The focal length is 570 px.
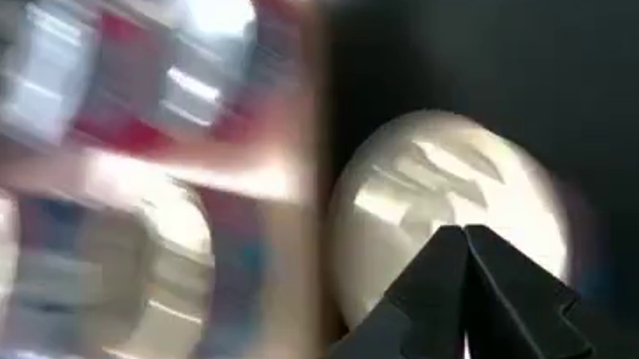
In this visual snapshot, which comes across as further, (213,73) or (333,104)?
(333,104)

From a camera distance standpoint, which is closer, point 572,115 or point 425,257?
point 425,257

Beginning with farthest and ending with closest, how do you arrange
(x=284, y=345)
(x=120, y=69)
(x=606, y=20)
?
1. (x=120, y=69)
2. (x=284, y=345)
3. (x=606, y=20)

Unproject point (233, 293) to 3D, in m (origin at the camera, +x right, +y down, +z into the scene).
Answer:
(-0.030, 0.042, 0.220)

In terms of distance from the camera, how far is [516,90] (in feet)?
0.73

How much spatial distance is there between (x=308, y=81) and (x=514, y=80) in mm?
91

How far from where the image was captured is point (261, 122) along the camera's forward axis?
0.859 feet

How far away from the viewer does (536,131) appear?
0.704 feet

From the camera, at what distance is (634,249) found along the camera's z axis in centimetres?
17.9

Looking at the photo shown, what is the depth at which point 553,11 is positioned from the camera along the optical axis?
0.21 metres

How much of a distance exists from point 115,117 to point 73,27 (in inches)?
2.19

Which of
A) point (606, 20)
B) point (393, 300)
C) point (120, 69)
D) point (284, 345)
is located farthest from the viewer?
point (120, 69)

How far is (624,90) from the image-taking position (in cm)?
18.9

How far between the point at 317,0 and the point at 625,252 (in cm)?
17.5

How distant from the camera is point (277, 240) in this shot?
0.24m

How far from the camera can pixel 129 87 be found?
0.995 ft

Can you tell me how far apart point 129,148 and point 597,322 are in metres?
0.29

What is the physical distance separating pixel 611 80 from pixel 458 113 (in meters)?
0.07

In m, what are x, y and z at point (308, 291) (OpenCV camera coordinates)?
(-0.003, 0.046, 0.241)

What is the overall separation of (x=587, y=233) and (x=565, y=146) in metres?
0.03

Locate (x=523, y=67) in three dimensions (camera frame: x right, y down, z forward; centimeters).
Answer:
(8.4, -4.6, 22.3)

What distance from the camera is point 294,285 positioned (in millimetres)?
243

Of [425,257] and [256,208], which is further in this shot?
[256,208]
